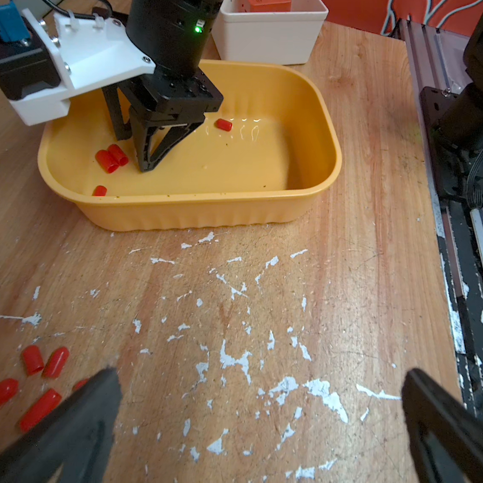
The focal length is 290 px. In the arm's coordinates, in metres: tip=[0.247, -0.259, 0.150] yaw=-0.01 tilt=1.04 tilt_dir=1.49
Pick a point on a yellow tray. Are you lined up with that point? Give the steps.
Yellow tray: at (248, 176)
Where the gripper would land if lowered straight down: (234, 400)
Error right in the picture ≈ 0.008 m
Error up in the picture ≈ 0.198 m
Picture right, in the arm's axes = (cos(yaw), sin(yaw)) = (cos(-0.01), sin(-0.01)) = (1.000, -0.010)
Picture up, in the arm's axes = (-sin(yaw), cos(yaw)) = (0.010, 1.000)
Move = error right × picture right + error up × picture up = 0.008 × (1.000, -0.010) + 0.198 × (0.010, 1.000) = (0.010, 0.198) m
New position = tip + move = (0.247, -0.259) + (0.010, 0.198) = (0.257, -0.061) m
Distance to move = √(0.010² + 0.198²) = 0.198 m
Lined up (within 0.02 m)? 0.198 ≥ 0.02, so no
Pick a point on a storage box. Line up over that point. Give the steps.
Storage box: at (265, 38)
Where the gripper would land if lowered straight down: (234, 400)
Error right in the picture ≈ 0.025 m
Error up in the picture ≈ 0.390 m
Picture right, in the arm's axes = (cos(yaw), sin(yaw)) = (cos(-0.01), sin(-0.01)) = (1.000, -0.010)
Picture up, in the arm's axes = (-sin(yaw), cos(yaw)) = (0.010, 1.000)
Move = error right × picture right + error up × picture up = 0.025 × (1.000, -0.010) + 0.390 × (0.010, 1.000) = (0.029, 0.390) m
New position = tip + move = (0.247, -0.259) + (0.029, 0.390) = (0.276, 0.131) m
Distance to move = √(0.029² + 0.390²) = 0.391 m
Lined up before moving (within 0.02 m)? 0.391 ≥ 0.02, so no
